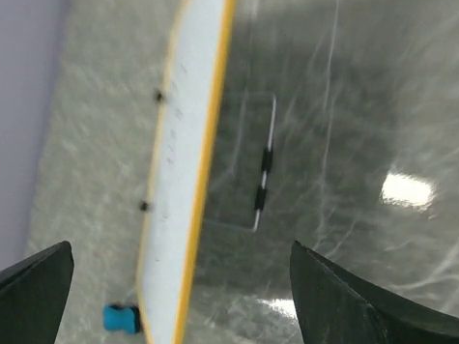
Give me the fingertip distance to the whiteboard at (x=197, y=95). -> 15.8 centimeters.
